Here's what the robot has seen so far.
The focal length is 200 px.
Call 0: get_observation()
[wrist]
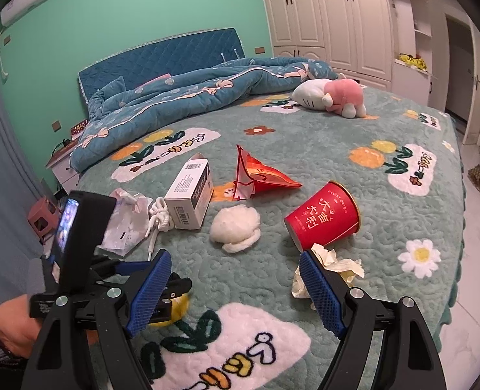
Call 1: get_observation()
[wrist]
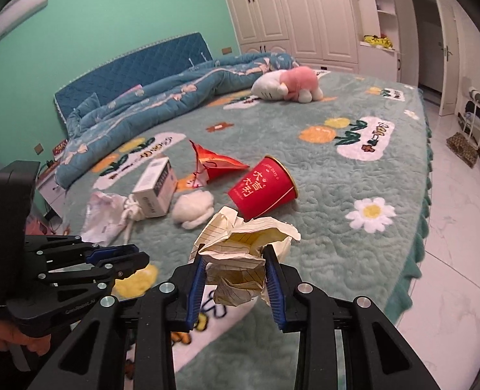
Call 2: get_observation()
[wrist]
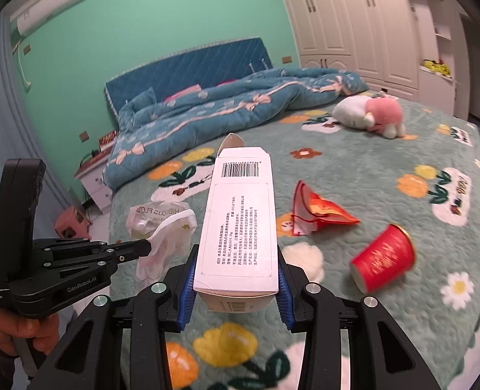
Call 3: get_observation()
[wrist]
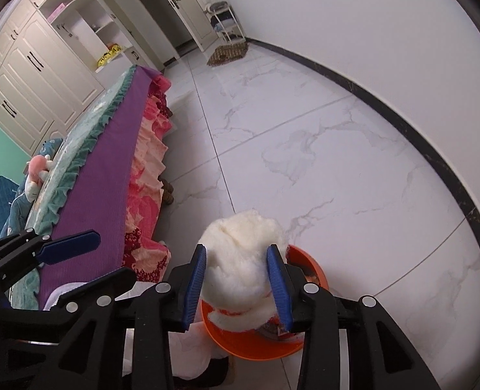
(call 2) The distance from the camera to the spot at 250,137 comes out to 709 millimeters.
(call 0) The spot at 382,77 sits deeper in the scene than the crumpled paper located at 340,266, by 1192 millimeters.
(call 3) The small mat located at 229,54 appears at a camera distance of 1639 millimeters.
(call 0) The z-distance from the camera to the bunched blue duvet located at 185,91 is 853 millimeters.
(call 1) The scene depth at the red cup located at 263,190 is 258 millimeters.
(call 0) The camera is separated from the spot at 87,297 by 98 millimeters.
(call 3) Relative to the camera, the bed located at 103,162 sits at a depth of 460 millimeters.
